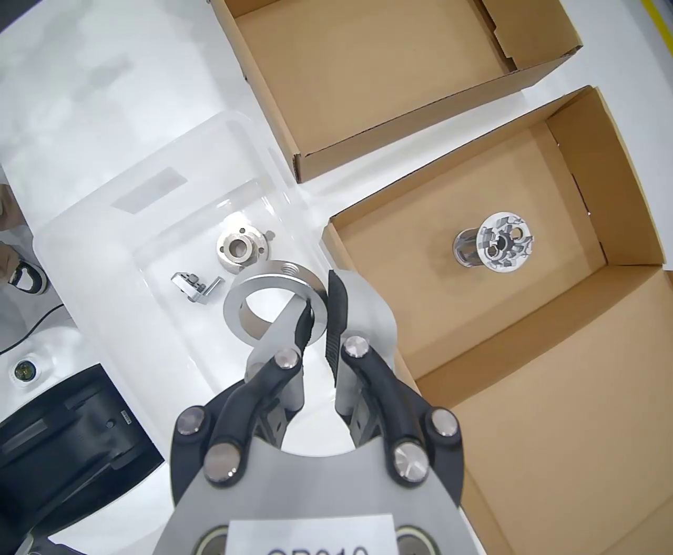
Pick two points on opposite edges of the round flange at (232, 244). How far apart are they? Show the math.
Physical size ≈ 5.3 cm
Edge pixels: (216, 252), (260, 232)
Size in the image = √((260 - 216)² + (252 - 232)²) = 48 px
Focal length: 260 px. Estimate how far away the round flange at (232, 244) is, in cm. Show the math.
Distance from the camera = focal length × physical size / size in the image = 260 × 5.3 / 48 = 28.7 cm
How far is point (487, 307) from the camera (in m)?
0.306
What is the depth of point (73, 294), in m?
0.268
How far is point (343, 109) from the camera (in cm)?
28.4
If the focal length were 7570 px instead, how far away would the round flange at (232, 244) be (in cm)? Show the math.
Distance from the camera = focal length × physical size / size in the image = 7570 × 5.3 / 48 = 835.9 cm
